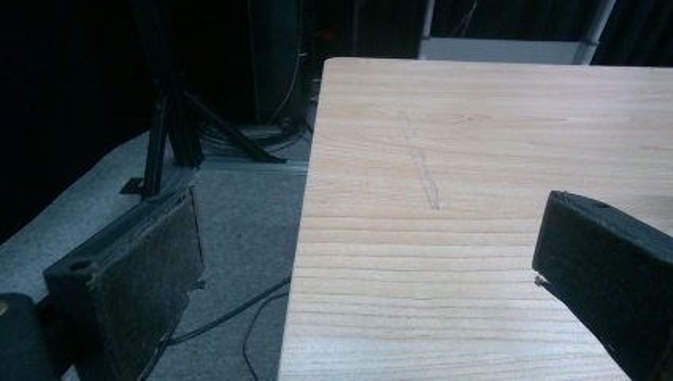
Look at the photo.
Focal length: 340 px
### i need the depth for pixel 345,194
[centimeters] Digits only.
23.2

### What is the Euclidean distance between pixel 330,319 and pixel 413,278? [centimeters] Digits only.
4.8

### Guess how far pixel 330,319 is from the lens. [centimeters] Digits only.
15.5

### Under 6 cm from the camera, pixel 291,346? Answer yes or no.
No.

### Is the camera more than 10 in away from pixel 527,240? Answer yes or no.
No.

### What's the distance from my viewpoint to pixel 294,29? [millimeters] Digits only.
1199

